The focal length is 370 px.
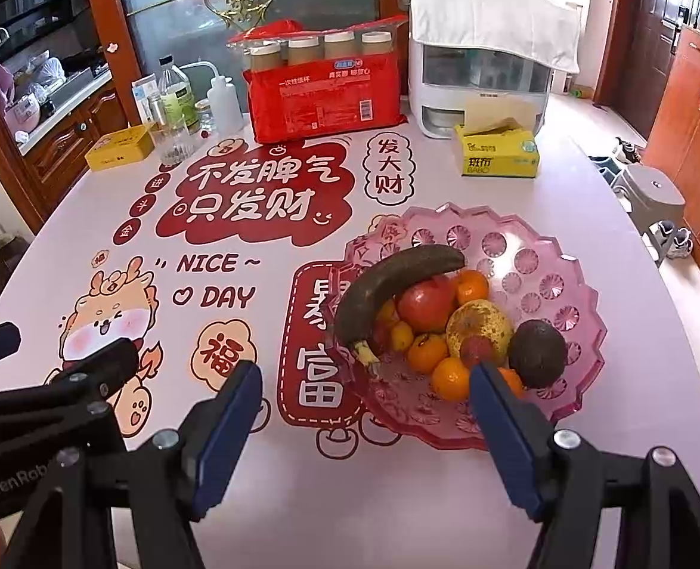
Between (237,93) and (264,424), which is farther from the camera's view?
(237,93)

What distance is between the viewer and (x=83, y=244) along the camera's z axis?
0.536 meters

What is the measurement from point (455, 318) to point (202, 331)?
0.287 meters

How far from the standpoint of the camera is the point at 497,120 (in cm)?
50.8

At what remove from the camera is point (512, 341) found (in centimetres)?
30.8

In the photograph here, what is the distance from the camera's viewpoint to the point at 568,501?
0.183 feet

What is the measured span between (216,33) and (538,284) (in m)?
0.821

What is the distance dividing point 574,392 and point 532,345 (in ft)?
0.193

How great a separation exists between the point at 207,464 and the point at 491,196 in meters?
0.541

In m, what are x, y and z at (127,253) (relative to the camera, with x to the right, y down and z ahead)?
(-0.358, -0.045, 0.506)

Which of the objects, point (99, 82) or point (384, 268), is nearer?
point (384, 268)

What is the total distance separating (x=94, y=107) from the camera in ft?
4.526

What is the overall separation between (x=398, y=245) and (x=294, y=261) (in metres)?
0.141

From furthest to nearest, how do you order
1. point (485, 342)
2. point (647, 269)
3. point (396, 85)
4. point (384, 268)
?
point (396, 85), point (647, 269), point (384, 268), point (485, 342)

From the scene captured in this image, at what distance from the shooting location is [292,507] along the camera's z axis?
28.3 cm

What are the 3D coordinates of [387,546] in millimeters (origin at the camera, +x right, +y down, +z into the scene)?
(29, 228, 255)

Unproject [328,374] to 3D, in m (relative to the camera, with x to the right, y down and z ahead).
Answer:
(-0.023, 0.093, 0.366)

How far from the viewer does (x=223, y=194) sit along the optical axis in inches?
22.57

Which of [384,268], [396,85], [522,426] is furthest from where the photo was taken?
[396,85]

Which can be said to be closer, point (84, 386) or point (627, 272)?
point (84, 386)

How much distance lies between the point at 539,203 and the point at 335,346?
1.332ft

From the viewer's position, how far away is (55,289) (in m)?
0.473

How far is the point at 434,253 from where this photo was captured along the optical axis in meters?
0.319
